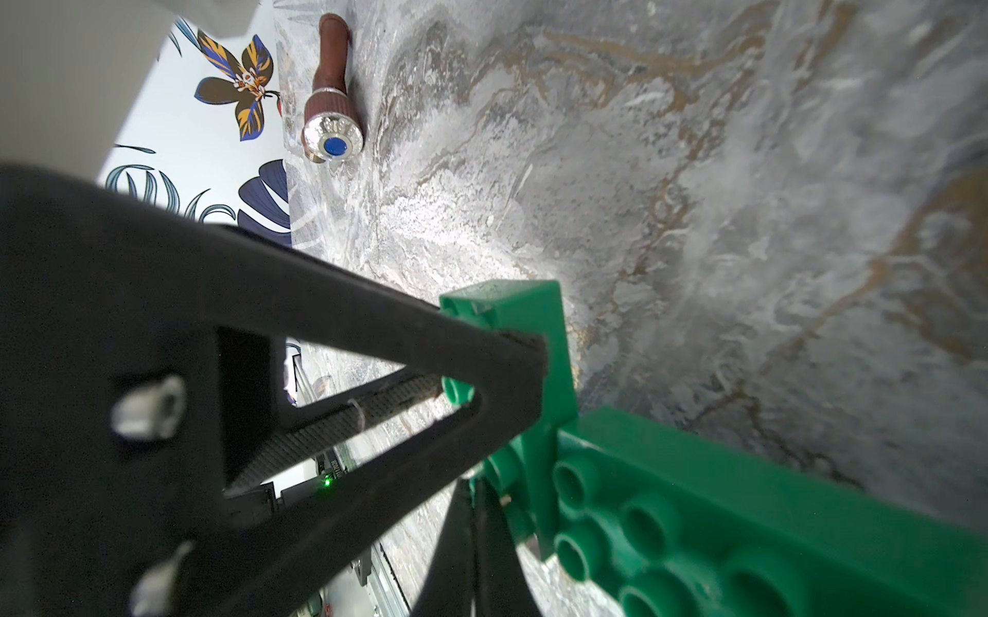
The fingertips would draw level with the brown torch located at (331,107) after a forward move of 18 cm.
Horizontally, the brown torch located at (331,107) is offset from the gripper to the left.
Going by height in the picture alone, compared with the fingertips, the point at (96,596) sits lower.
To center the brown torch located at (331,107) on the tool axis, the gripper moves 10 cm left and 9 cm up.
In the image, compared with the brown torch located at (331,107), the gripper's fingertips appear lower.
